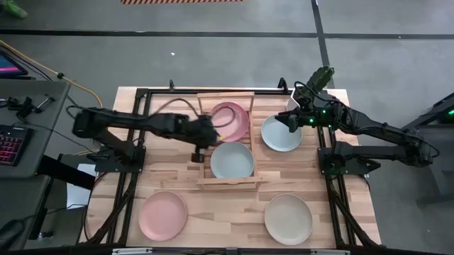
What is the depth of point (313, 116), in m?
0.771
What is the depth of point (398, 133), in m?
0.690
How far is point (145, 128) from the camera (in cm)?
69.5
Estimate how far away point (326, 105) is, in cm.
69.0
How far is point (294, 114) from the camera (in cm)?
76.3
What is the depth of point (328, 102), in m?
0.693
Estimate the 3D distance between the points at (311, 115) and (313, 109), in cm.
3.7
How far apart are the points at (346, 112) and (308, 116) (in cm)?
11.6
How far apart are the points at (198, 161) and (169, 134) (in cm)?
17.5
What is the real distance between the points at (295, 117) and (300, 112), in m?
0.053
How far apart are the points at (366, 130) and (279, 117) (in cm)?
27.9
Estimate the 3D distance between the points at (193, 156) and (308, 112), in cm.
43.8
